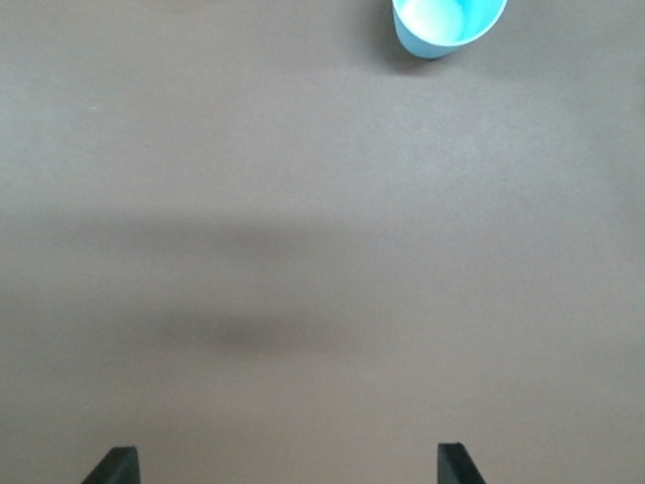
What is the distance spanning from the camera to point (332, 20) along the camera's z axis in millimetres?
426

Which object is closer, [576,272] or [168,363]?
[576,272]

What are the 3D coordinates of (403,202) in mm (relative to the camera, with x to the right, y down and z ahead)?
(70, -34, 440)

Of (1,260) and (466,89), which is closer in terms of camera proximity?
(466,89)

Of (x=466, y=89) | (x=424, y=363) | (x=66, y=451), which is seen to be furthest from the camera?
(x=66, y=451)

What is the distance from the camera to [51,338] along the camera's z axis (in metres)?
0.47

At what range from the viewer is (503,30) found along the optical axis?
42.0 centimetres

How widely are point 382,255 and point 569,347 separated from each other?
188mm

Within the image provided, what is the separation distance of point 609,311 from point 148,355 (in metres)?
0.42

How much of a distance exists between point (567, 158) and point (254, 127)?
10.51 inches

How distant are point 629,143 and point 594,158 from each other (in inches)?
1.22

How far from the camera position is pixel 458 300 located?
44.8 cm

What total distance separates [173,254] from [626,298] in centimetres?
40.3

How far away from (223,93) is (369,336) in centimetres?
24.8

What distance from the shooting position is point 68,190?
45.4cm

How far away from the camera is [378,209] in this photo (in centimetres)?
44.2

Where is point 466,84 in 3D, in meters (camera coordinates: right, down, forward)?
(0.120, -0.131, 0.427)

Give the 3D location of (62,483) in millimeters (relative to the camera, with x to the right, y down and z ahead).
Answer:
(-259, 240, 489)

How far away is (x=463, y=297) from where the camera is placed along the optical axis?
1.469ft

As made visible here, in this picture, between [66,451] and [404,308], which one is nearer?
[404,308]

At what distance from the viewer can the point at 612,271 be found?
1.437 ft

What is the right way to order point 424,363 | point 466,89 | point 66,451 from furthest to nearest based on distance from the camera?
point 66,451
point 424,363
point 466,89

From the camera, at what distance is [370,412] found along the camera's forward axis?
46.4cm
